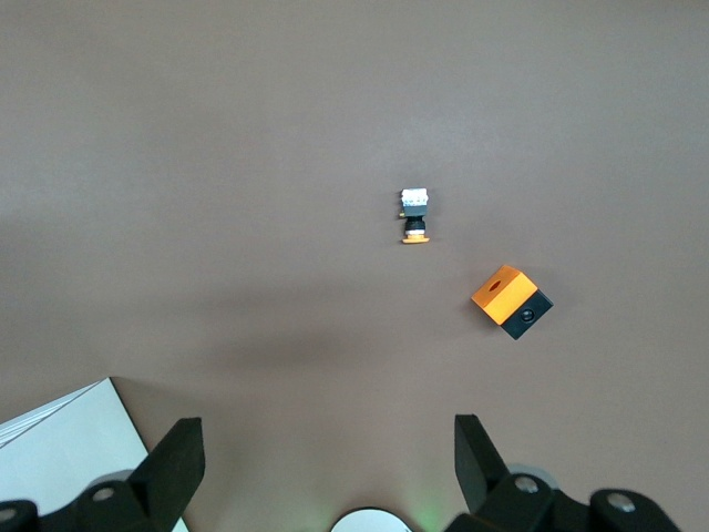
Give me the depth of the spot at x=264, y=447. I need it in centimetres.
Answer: ~69.8cm
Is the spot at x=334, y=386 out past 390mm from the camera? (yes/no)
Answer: yes
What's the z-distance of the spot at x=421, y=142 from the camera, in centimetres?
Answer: ~61.8cm
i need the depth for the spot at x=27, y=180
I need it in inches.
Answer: ~25.2in
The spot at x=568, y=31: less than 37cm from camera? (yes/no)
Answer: no
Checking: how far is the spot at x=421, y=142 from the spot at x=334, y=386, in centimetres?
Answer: ~39.5cm
